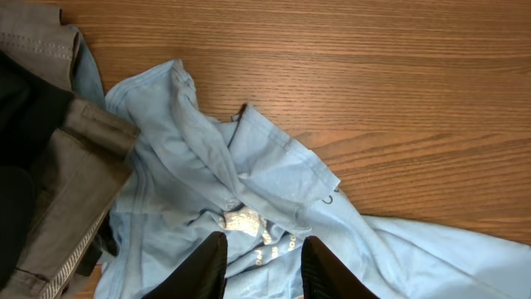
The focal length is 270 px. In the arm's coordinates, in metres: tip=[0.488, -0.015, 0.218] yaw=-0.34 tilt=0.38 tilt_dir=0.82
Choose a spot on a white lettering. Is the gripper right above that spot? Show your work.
White lettering: pixel (241, 220)
Where the gripper would land: (235, 158)
Offset right in the image ≈ 0.007 m
Offset up in the image ≈ -0.072 m
Image right, in the arm's axes = (cos(yaw), sin(yaw)) = (cos(-0.34), sin(-0.34)) = (0.943, -0.333)
Image up, in the arm's axes = (-sin(yaw), cos(yaw)) = (0.333, 0.943)
Move = offset right × image right + offset up × image up = 0.007 × (0.943, -0.333) + (-0.072) × (0.333, 0.943) = (-0.017, -0.070) m
Goal = tip + move = (0.488, -0.015) + (-0.017, -0.070) = (0.471, -0.085) m
Distance to move = √((-0.017)² + (-0.070)²) = 0.072 m
Lined up (within 0.02 m)? 0.072 ≥ 0.02, so no
